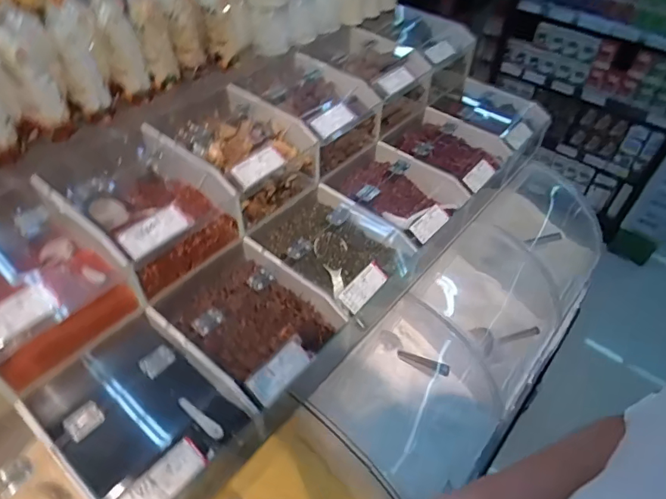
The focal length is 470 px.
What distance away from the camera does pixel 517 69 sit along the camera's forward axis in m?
1.90

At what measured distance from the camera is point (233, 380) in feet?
2.07

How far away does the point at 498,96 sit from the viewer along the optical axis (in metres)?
1.09

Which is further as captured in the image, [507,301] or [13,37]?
[507,301]

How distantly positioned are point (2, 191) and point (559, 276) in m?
1.10

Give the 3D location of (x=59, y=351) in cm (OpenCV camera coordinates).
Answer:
(-37.0, 13.8, 62.9)

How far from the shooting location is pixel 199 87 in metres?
0.91

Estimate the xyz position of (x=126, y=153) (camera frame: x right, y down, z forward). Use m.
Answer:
(-0.406, -0.189, 0.915)

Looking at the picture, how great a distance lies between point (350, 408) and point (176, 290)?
1.170 ft

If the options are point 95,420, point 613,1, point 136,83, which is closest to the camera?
point 95,420

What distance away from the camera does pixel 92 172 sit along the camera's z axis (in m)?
0.89

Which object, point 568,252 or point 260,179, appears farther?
point 568,252

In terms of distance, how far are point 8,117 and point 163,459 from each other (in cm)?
57.4

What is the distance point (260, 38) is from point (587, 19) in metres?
1.15

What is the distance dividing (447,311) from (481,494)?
0.72m

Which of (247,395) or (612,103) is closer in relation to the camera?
(247,395)

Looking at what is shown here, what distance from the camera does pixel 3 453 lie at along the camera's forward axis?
0.63 m

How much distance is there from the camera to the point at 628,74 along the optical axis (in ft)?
5.29

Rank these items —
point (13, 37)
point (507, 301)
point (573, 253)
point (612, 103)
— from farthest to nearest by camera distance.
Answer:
point (612, 103), point (573, 253), point (507, 301), point (13, 37)

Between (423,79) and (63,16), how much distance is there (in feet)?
2.34

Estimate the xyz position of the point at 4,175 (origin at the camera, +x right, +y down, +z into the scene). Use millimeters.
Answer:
(-496, -111, 703)

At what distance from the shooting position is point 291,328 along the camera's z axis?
2.465 feet

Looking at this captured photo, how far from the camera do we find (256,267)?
816 millimetres
